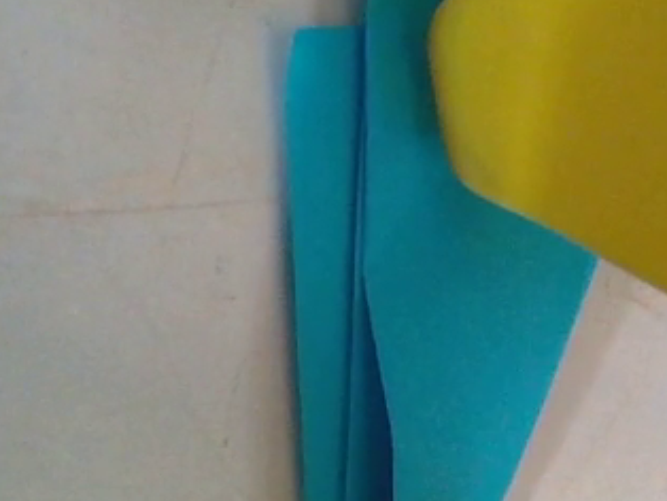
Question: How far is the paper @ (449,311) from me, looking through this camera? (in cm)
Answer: About 8.0 cm from the camera.

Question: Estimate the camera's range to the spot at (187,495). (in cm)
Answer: Roughly 7.1 cm.

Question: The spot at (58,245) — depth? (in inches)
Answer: The spot at (58,245) sits about 2.4 in away.

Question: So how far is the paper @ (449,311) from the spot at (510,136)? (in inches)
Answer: They're about 0.9 in apart.

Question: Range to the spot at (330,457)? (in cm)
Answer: Roughly 7.7 cm from the viewpoint.

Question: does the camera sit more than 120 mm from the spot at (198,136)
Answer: No

